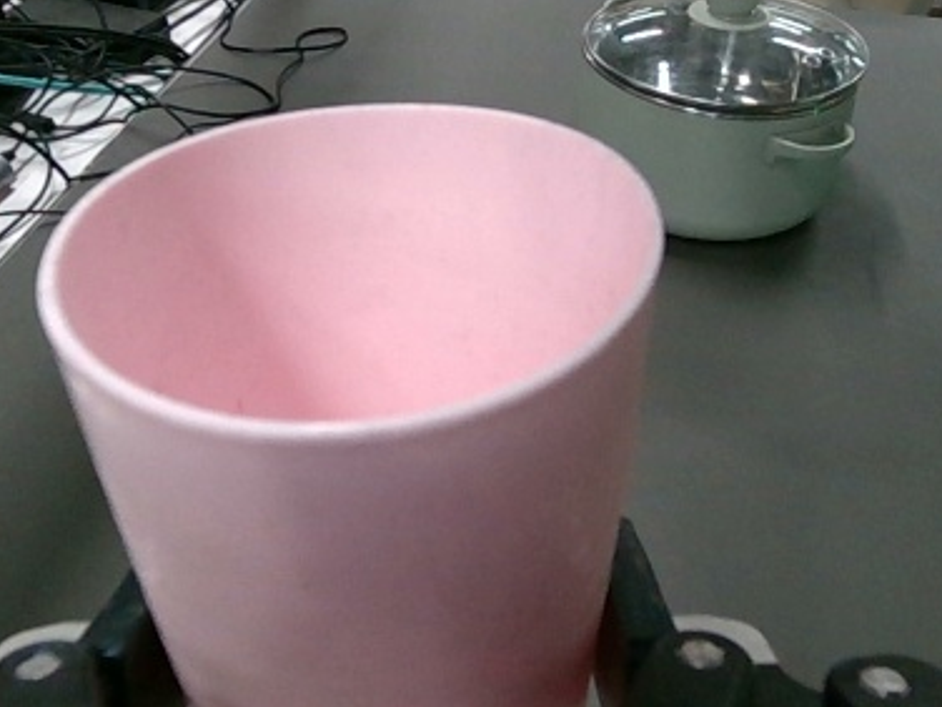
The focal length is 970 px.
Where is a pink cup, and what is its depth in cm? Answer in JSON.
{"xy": [349, 329], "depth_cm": 15.0}
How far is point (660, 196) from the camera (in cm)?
81.0
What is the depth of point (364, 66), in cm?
109.0
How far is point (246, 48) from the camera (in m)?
1.11
